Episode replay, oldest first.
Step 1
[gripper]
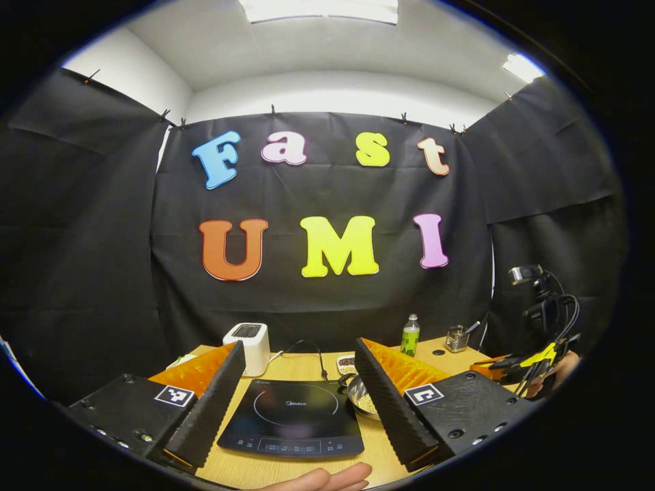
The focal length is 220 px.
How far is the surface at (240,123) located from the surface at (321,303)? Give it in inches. ~42.7in
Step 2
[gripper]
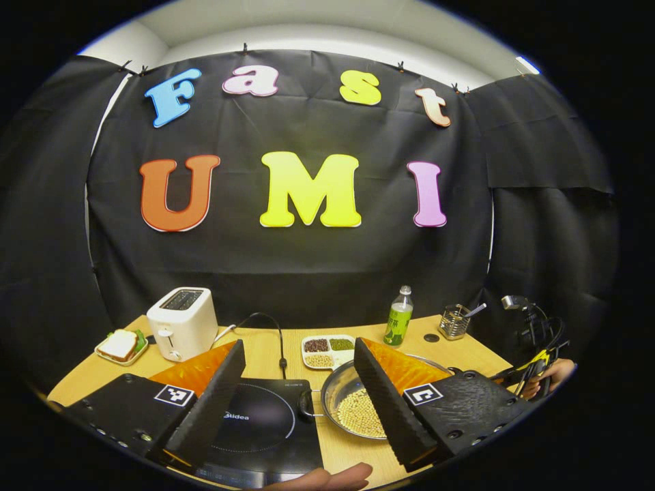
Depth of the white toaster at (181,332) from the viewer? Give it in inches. ~13.6in
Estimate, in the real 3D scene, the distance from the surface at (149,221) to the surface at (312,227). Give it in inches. ~22.2in
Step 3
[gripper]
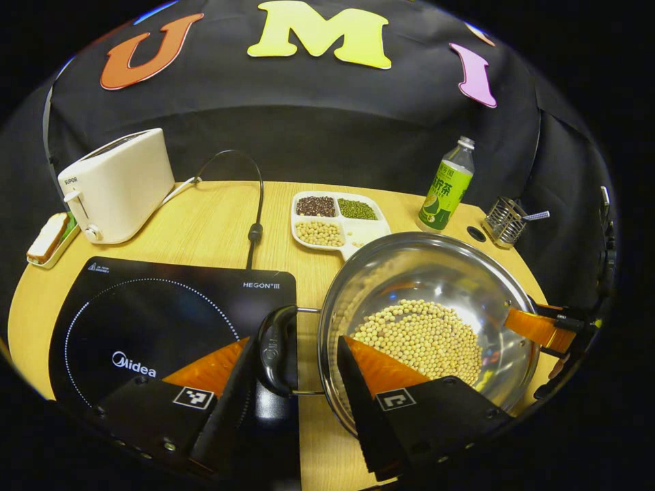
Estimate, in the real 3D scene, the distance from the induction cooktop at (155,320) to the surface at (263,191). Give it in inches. ~13.2in
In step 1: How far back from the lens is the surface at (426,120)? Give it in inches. ~41.6in
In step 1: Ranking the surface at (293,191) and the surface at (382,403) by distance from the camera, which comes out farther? the surface at (293,191)
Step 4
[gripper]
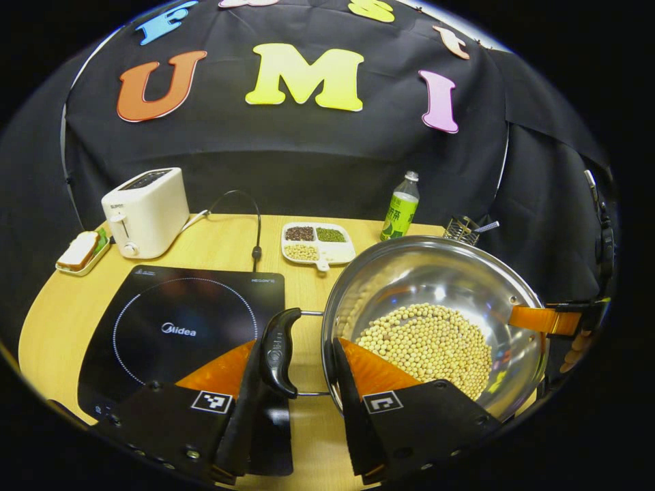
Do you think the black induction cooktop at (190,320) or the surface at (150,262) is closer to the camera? the black induction cooktop at (190,320)
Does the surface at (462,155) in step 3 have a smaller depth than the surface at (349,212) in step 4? yes
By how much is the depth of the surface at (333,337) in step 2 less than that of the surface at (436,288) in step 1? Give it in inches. 13.6in
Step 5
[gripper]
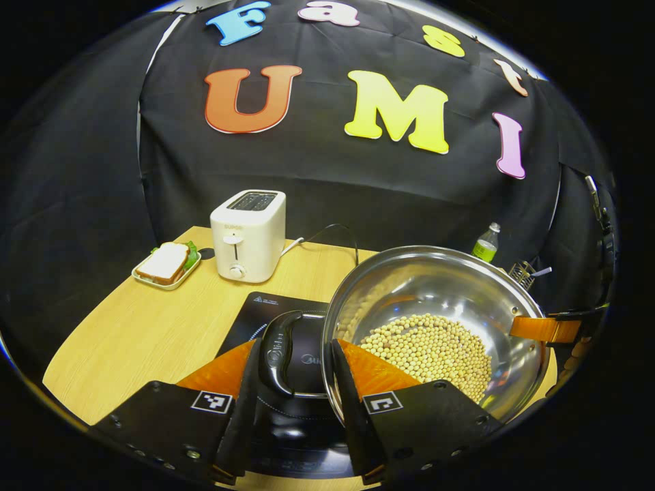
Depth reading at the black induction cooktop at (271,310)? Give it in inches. ~12.1in
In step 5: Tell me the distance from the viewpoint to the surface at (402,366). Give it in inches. ~6.7in
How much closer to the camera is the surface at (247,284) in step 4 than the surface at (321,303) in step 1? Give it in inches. 23.1in
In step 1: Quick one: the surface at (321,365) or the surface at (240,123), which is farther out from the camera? the surface at (240,123)
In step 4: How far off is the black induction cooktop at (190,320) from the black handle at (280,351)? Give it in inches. ~6.5in
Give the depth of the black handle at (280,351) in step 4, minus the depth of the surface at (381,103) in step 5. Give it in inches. -15.2in
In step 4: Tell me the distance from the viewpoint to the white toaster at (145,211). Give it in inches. ~11.1in
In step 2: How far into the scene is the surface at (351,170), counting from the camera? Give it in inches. ~27.2in
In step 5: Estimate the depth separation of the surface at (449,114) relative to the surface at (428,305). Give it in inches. ~10.1in
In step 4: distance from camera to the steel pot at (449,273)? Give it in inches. ~9.3in
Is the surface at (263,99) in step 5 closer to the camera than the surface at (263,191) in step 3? no
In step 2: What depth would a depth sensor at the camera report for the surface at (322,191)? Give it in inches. ~27.0in
